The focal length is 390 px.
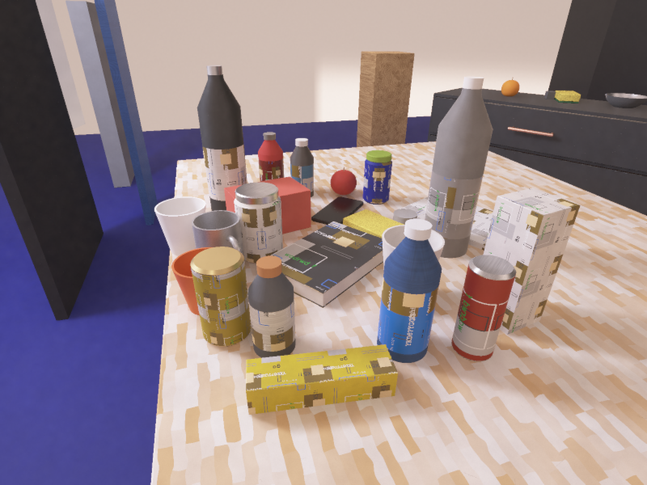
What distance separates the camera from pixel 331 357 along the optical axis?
1.507 feet

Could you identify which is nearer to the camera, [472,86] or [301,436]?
[301,436]

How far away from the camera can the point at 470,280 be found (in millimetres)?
466

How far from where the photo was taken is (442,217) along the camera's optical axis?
0.706m

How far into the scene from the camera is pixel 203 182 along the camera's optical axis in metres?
1.088

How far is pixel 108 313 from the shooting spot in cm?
169.4

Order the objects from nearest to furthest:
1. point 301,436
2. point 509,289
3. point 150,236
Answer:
point 301,436 < point 509,289 < point 150,236

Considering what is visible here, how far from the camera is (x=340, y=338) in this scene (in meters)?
0.544

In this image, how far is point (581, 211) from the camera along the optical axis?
3.068ft

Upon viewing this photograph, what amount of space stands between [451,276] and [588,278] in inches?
9.33

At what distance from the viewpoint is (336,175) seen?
0.985 m

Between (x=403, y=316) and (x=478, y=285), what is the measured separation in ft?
0.306

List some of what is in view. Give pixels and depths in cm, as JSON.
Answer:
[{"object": "phone", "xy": [337, 210], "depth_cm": 90.6}, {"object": "bottle", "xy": [270, 158], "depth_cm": 96.3}, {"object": "jar", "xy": [259, 219], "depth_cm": 66.4}]

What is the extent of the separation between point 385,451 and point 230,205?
1.815 feet

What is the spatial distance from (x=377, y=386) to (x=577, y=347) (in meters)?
0.296

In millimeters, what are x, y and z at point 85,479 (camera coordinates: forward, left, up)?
(1071, 651, -649)

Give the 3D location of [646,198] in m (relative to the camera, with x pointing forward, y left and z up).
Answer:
(1.329, -1.097, 0.150)

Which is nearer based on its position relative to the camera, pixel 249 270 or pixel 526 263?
pixel 526 263
